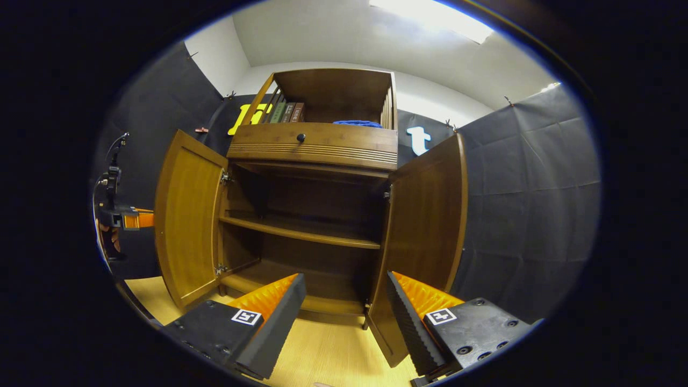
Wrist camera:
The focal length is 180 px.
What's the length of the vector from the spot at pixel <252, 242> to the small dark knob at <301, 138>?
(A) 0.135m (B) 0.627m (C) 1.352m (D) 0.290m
B
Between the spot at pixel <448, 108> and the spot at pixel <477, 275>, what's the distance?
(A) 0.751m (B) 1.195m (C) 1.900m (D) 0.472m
C
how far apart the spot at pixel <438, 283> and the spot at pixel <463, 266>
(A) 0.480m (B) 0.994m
B
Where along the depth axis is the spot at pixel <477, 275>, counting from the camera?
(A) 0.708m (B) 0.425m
A
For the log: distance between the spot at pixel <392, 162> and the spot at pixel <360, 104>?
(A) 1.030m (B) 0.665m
B
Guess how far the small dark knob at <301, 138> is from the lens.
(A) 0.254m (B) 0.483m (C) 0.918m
B
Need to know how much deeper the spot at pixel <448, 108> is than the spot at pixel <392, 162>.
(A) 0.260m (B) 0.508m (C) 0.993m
C
